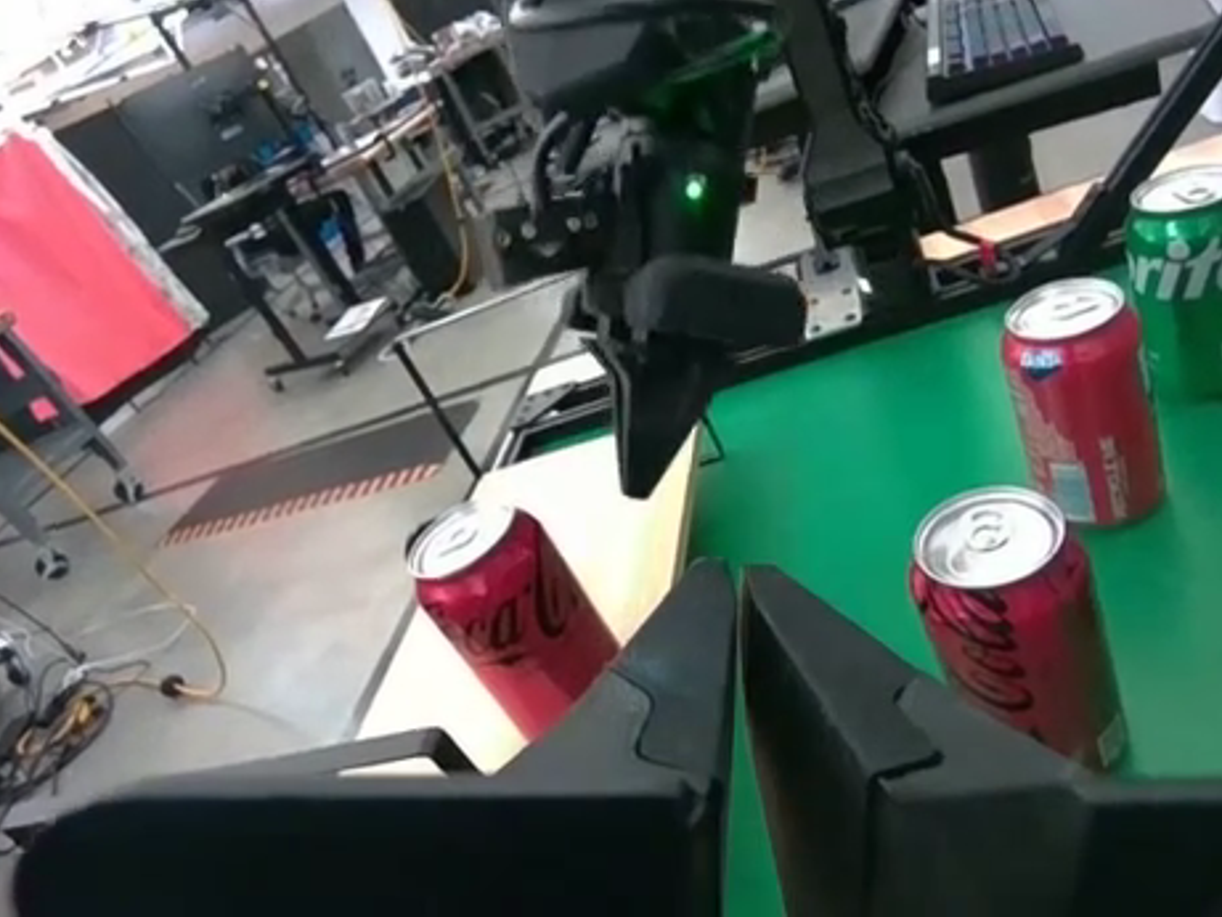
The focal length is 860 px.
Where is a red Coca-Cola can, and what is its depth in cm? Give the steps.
Pixel: (1000, 573)
Edge pixels: (937, 653), (1100, 617)
Apparent size = √((1100 - 937)² + (653 - 617)²) = 167 px
Physical size ≈ 6.0 cm
Depth = focal length × physical size / apparent size = 860 × 6.0 / 167 = 30.9 cm
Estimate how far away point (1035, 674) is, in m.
0.312
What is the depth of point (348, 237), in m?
4.698
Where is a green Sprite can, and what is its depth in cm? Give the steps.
Pixel: (1194, 226)
Edge pixels: (1189, 169), (1208, 399)
Apparent size = √((1208 - 1189)² + (399 - 169)²) = 231 px
Physical size ≈ 13.1 cm
Depth = focal length × physical size / apparent size = 860 × 13.1 / 231 = 48.8 cm
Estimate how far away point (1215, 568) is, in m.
0.410
